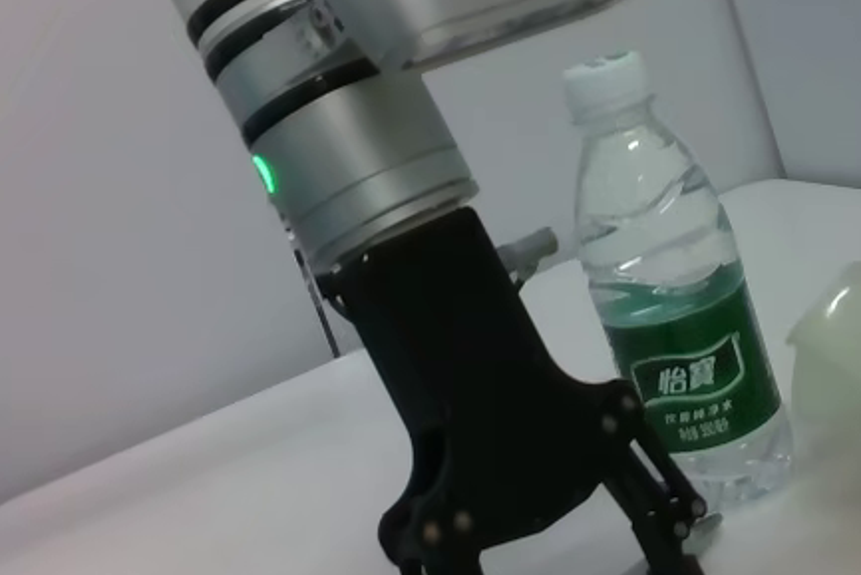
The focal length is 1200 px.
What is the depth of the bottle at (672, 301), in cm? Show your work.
Real size ≈ 17.9 cm
Endpoints: (600, 58), (733, 502)
Apparent size = sqrt((733 - 600)^2 + (502 - 58)^2) = 463 px
Depth = focal length * real size / apparent size = 1200 * 17.9 / 463 = 46.4 cm
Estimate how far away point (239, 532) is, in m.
0.599
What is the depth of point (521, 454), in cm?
32.7
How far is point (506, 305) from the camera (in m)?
0.332
